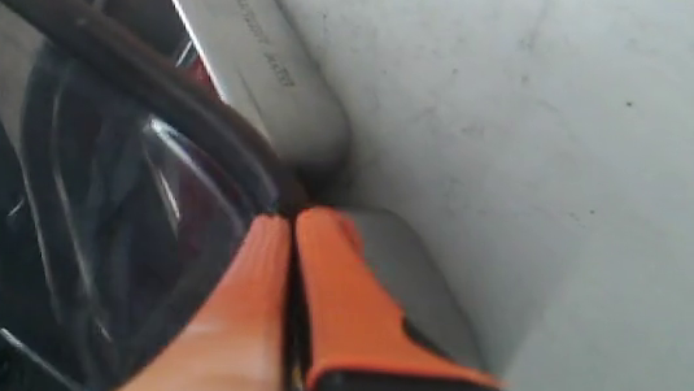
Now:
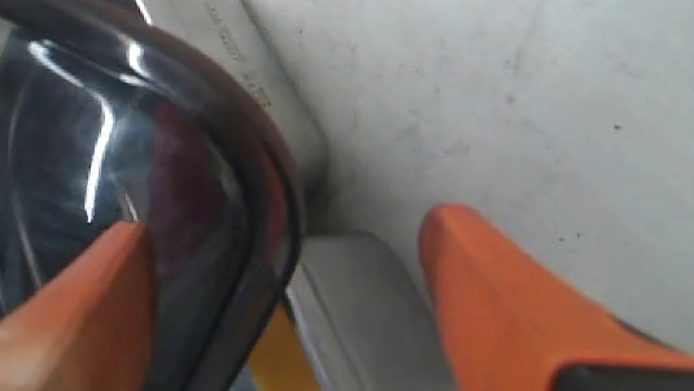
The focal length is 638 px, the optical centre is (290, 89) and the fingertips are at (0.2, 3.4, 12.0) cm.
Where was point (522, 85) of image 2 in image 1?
[536, 64]
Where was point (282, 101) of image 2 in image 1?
[306, 83]
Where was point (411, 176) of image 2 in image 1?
[430, 155]
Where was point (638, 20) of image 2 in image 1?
out of view
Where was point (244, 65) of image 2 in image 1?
[269, 47]
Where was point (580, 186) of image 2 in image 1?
[594, 164]
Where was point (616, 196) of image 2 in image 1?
[630, 174]
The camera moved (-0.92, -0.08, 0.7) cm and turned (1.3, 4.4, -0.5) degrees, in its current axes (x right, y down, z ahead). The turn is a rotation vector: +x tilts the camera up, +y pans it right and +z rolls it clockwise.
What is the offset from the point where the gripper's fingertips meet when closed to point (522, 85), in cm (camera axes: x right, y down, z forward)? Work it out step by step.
In image 1: (536, 64)
Lens distortion: small
Without the rotation = (536, 64) rotated by (-1.3, -4.4, 0.5) degrees = (481, 81)
Parallax in x = 481 − 522 = -41 px
Pixels from centre = 481 − 290 = 191 px
Depth = (focal length × move right − pixels from centre × move ahead) ÷ parallax = (638 × (-0.92) − 191 × 0.7) ÷ (-41) = (-586.96 − 133.7) ÷ (-41) = -720.66 ÷ (-41) = 17.6 cm
Right of the camera = (x − centre x) × depth ÷ focal length = (522 − 290) × 17.6 ÷ 638 = 6.4 cm
Down from the camera = (y − centre y) × depth ÷ focal length = (85 − 89) × 17.6 ÷ 638 = -0.1 cm
Offset = (right, down, depth) − fingertips = (6.4, -0.1, 17.6) − (0.2, 3.4, 12.0) = (6.2, -3.5, 5.6) cm
Between the fingers? no
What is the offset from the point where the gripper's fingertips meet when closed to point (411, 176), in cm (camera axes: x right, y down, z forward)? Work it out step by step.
In image 1: (430, 155)
Lens distortion: small
Without the rotation = (430, 155) rotated by (-1.3, -4.4, 0.5) degrees = (379, 170)
Parallax in x = 379 − 411 = -32 px
Pixels from centre = 379 − 290 = 89 px
Depth = (focal length × move right − pixels from centre × move ahead) ÷ parallax = (638 × (-0.92) − 89 × 0.7) ÷ (-32) = (-586.96 − 62.3) ÷ (-32) = -649.26 ÷ (-32) = 20.3 cm
Right of the camera = (x − centre x) × depth ÷ focal length = (411 − 290) × 20.3 ÷ 638 = 3.9 cm
Down from the camera = (y − centre y) × depth ÷ focal length = (176 − 89) × 20.3 ÷ 638 = 2.8 cm
Offset = (right, down, depth) − fingertips = (3.9, 2.8, 20.3) − (0.2, 3.4, 12.0) = (3.7, -0.6, 8.3) cm
Between the fingers? no
